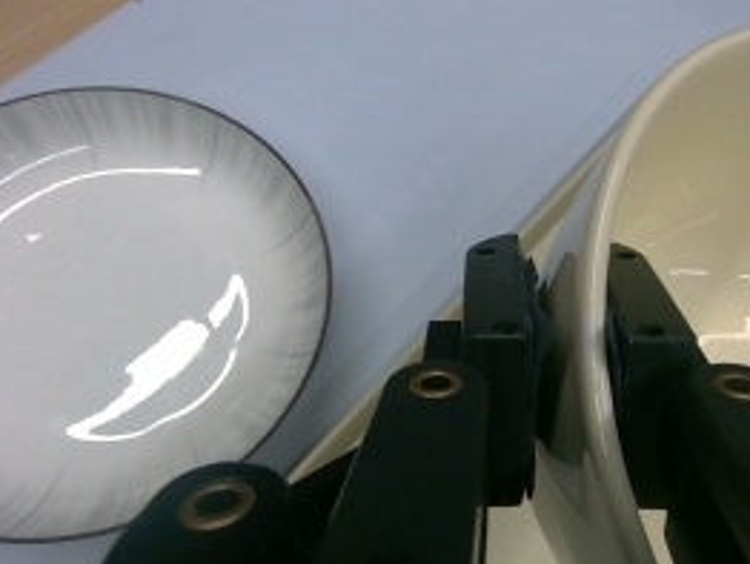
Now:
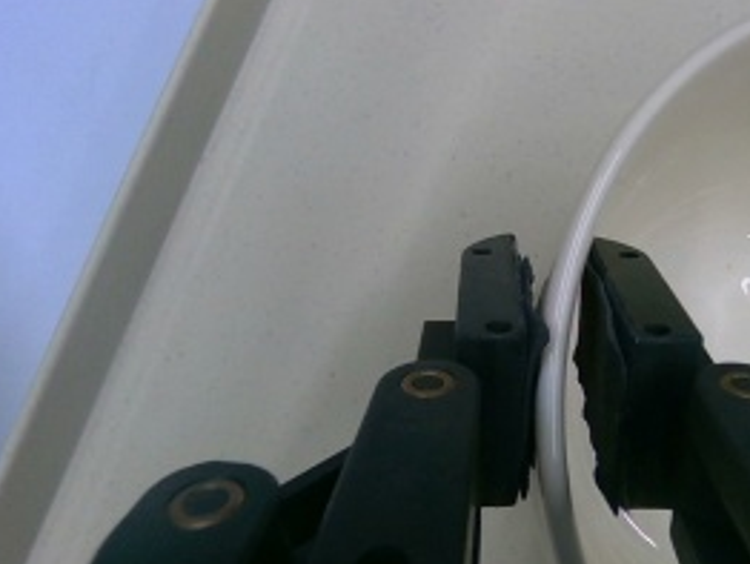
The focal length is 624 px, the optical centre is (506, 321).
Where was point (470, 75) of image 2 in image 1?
hidden
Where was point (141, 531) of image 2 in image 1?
on the gripper
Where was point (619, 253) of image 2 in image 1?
on the gripper
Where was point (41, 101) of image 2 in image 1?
[421, 236]
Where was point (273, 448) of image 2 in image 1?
hidden
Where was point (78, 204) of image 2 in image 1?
[421, 290]
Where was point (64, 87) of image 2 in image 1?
[434, 233]
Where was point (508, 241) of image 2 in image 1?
on the gripper
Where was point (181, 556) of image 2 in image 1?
on the gripper
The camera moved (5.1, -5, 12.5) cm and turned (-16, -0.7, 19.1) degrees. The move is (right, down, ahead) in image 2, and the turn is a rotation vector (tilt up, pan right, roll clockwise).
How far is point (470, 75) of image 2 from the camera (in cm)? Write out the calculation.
Same point in image 1: hidden, so can't triangulate
Estimated depth ≈ 15.5 cm
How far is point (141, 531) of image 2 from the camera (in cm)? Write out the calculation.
Same point in image 1: it moves with the camera, so can't triangulate
Estimated depth ≈ 5.7 cm
